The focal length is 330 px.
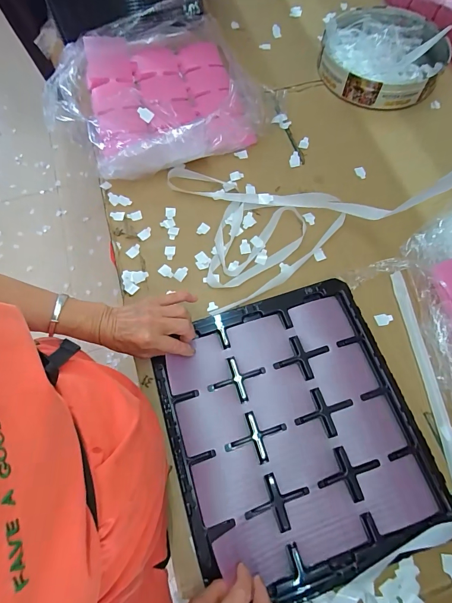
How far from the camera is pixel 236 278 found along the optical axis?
56.3 cm

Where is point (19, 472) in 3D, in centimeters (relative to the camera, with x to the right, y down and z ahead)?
(-10.3, 8.4, 17.1)

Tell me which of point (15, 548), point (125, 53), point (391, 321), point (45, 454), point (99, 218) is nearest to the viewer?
point (15, 548)

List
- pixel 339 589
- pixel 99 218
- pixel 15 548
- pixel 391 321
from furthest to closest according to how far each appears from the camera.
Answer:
pixel 99 218 > pixel 391 321 > pixel 339 589 > pixel 15 548

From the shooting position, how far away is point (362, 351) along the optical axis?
1.708 ft

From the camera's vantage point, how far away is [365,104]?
70.6 cm

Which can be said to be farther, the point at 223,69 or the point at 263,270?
the point at 223,69

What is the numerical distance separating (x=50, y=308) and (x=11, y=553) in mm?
327

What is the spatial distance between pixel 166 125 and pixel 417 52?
0.61 meters

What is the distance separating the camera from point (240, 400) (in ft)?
1.63

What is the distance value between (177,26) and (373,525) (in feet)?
3.23

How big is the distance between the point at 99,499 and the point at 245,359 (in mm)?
289

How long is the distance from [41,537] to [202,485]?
0.32m

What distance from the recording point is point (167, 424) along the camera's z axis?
0.48 m

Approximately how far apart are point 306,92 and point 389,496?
2.568ft

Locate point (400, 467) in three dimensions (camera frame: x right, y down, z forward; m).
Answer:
(0.237, 0.224, 0.468)

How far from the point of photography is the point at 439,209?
1.909ft

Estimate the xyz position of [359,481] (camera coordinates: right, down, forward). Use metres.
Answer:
(0.178, 0.240, 0.463)

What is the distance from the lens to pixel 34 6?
1122 millimetres

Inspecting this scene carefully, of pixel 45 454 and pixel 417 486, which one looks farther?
pixel 417 486

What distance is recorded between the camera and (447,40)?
2.298 feet

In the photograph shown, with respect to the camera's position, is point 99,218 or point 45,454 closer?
point 45,454

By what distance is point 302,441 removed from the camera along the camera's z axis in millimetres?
478
